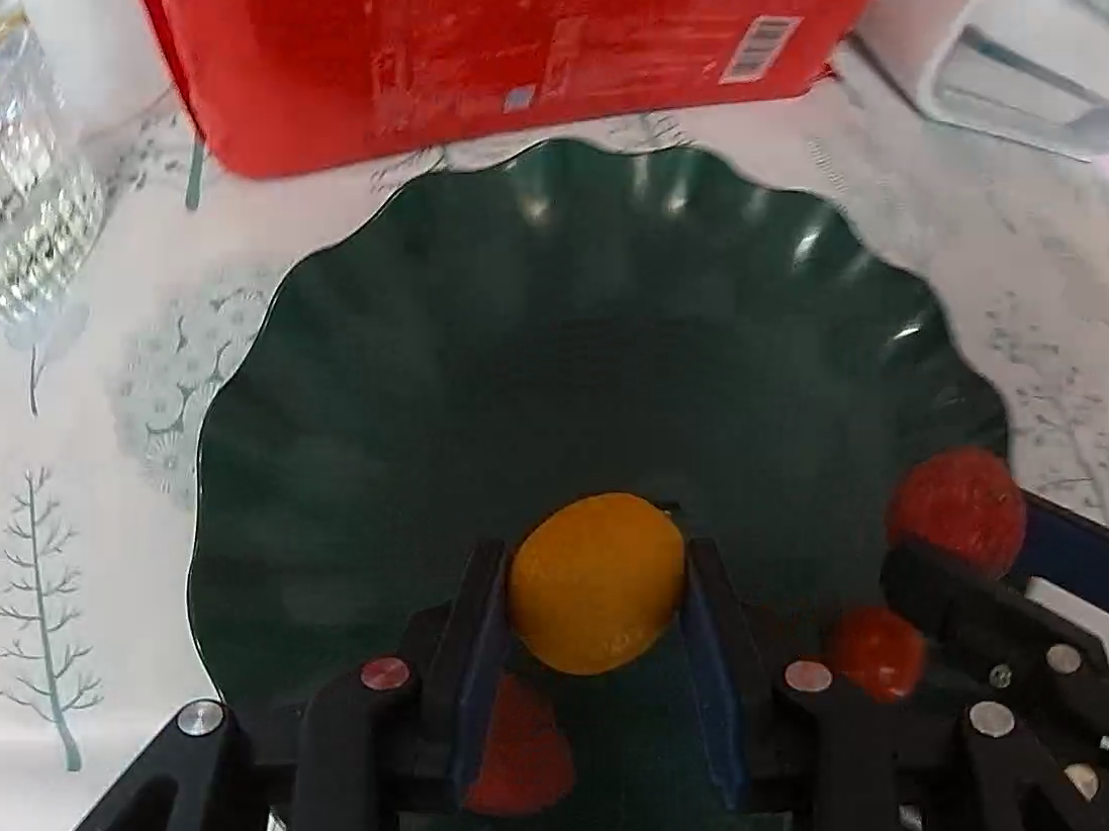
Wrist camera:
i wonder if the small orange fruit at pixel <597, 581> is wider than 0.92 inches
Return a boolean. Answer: true
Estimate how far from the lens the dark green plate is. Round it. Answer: about 7 inches
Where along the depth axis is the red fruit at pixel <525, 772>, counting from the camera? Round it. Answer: about 4 inches
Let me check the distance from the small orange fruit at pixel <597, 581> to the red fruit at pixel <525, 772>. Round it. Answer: about 2 inches
